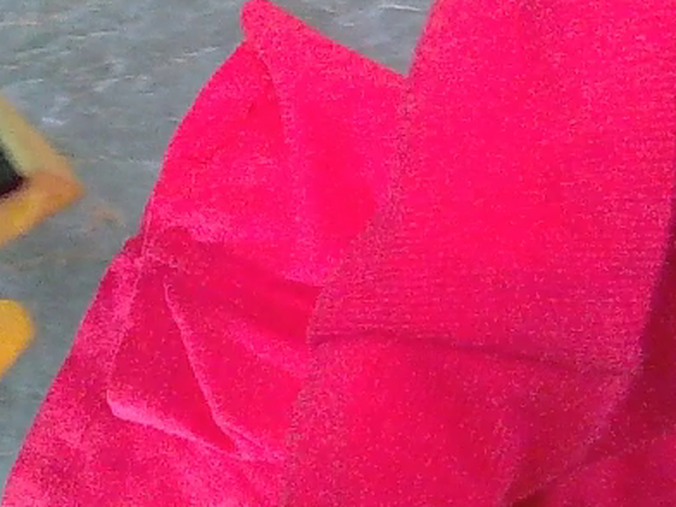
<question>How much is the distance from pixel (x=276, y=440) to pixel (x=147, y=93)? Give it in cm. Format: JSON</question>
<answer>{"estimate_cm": 14.9}</answer>
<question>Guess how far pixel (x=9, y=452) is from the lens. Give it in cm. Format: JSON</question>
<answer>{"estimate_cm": 27.3}</answer>
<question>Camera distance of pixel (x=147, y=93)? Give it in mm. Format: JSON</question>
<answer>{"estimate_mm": 272}</answer>
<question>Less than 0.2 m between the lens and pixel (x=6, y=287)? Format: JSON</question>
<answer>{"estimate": false}</answer>
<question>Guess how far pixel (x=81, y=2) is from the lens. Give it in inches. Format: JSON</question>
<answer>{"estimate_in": 11.5}</answer>
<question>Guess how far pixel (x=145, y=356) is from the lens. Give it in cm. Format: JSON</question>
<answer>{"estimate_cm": 23.7}</answer>
